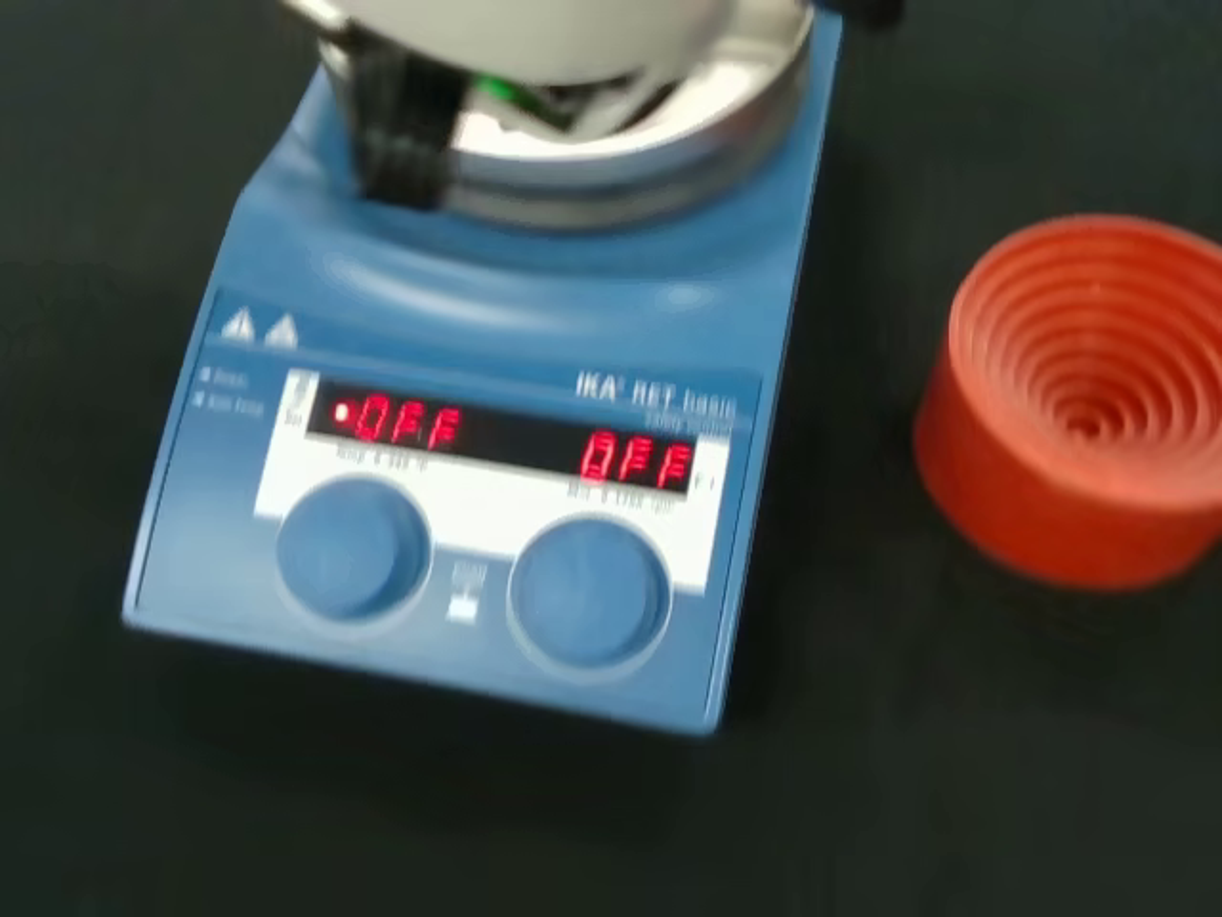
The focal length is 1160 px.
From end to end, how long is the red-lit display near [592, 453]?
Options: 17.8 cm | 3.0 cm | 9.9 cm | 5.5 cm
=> 9.9 cm
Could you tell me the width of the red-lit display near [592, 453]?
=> 1.3 cm
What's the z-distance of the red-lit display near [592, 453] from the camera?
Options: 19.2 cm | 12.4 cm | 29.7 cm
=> 29.7 cm
